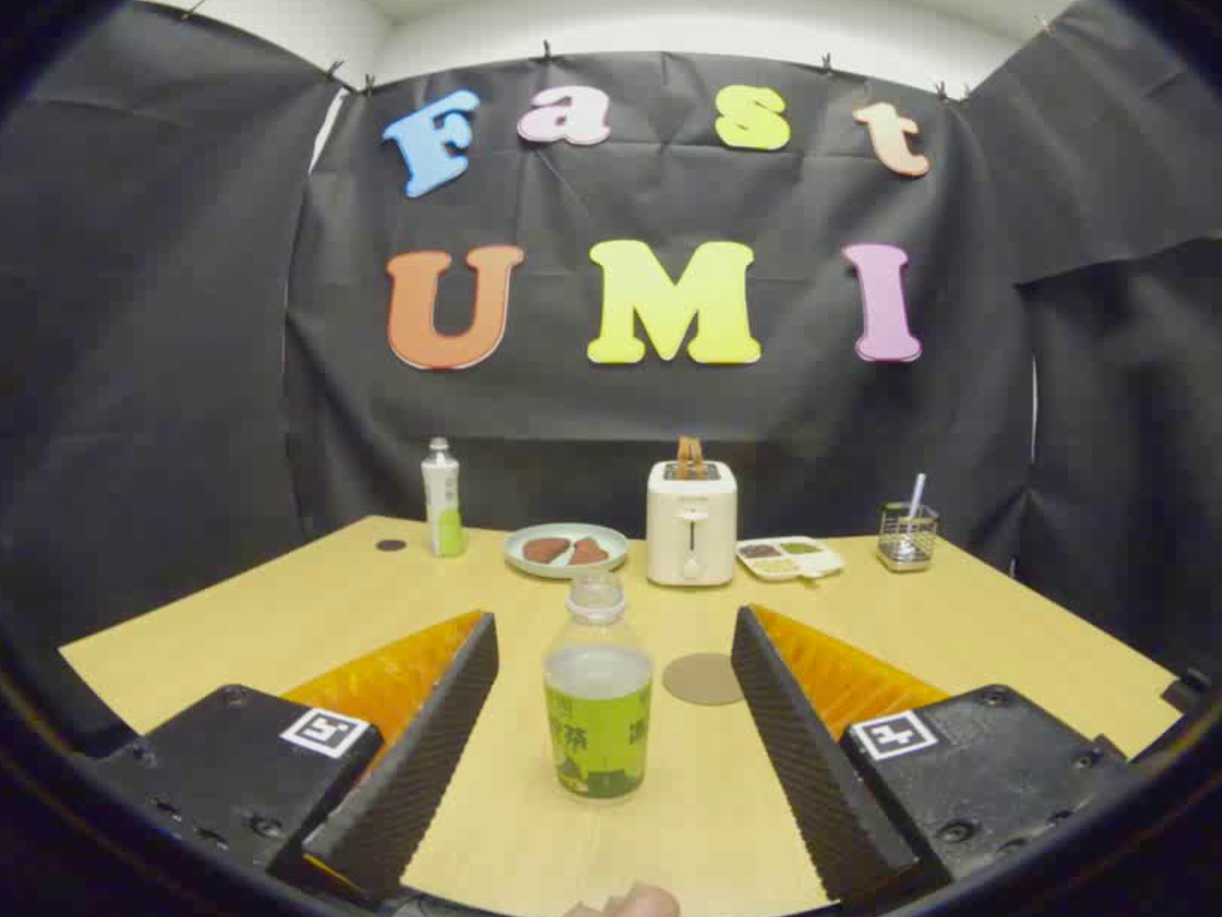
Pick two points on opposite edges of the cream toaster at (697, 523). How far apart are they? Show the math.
Real size ≈ 11.2 cm
Edges: (648, 522), (736, 524)
Apparent size = √((736 - 648)² + (524 - 522)²) = 88 px
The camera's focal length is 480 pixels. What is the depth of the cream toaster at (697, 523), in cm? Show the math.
Depth = focal length × real size / apparent size = 480 × 11.2 / 88 = 61.1 cm
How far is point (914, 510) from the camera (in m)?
0.629
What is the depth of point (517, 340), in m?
0.911
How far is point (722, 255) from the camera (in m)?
0.926
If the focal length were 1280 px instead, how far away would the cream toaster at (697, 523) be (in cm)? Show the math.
Depth = focal length × real size / apparent size = 1280 × 11.2 / 88 = 162.9 cm
